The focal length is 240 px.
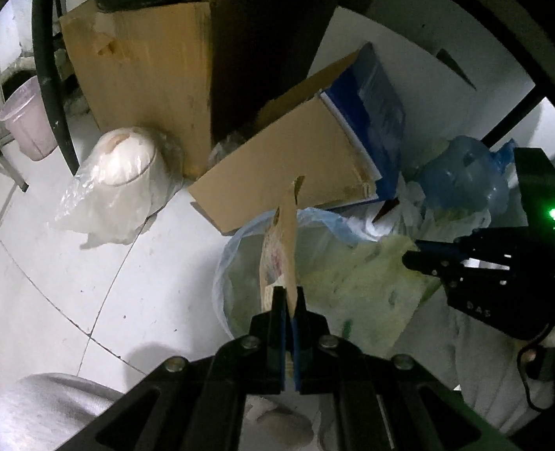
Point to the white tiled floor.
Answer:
(53,270)

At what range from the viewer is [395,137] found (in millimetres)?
346

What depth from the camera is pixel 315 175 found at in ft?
1.047

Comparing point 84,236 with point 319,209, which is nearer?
point 319,209

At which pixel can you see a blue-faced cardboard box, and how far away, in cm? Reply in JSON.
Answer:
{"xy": [374, 97], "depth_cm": 30.1}

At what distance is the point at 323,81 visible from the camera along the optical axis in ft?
1.471

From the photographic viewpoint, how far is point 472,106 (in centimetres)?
35.8

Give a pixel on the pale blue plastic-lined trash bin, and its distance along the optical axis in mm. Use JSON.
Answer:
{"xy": [225, 262], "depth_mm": 293}

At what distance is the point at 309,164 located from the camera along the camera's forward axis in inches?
12.18

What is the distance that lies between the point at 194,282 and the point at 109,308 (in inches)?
9.35

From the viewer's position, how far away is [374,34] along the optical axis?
0.325 m

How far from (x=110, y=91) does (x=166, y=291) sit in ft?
1.622

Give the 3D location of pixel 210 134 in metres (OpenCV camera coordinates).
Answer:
(-0.141, -0.191, 0.467)

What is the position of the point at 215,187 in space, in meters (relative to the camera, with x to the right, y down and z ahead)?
(-0.122, -0.075, 0.457)

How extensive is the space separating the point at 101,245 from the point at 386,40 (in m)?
0.805

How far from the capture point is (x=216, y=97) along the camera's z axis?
1.310 feet

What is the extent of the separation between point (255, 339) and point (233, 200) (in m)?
0.396

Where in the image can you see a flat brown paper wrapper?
(286, 239)

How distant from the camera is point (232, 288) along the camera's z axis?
31.8 cm

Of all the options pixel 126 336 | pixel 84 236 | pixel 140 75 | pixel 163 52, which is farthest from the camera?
pixel 84 236

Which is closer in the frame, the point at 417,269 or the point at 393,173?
the point at 417,269
